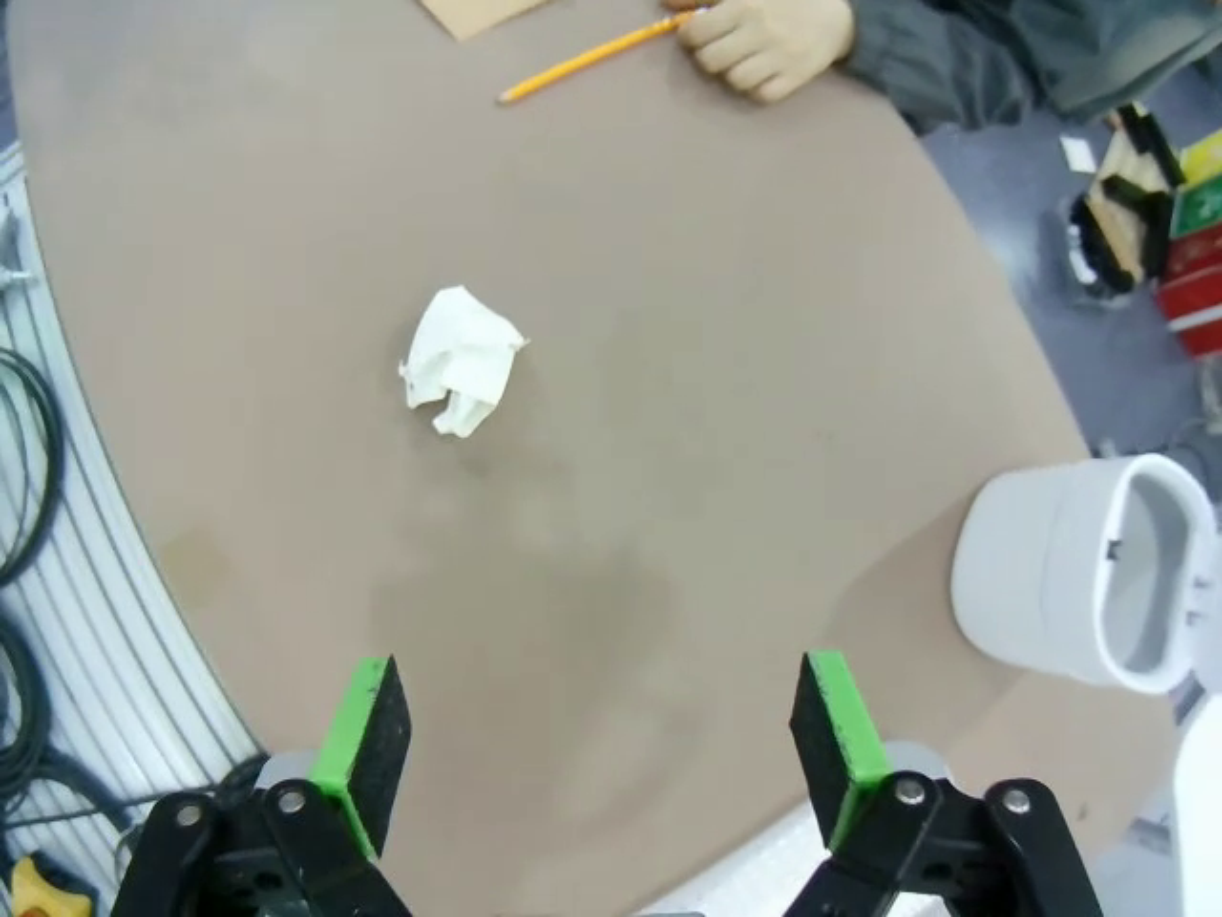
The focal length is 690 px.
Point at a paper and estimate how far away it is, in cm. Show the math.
Pixel: (461, 358)
Edge pixels: (426, 402), (493, 314)
Apparent size = √((493 - 426)² + (402 - 314)²) = 111 px
Real size ≈ 5.9 cm
Distance from the camera = focal length × real size / apparent size = 690 × 5.9 / 111 = 36.7 cm
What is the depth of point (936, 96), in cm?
44.2
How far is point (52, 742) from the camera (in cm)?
44.0
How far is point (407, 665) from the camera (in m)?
0.368
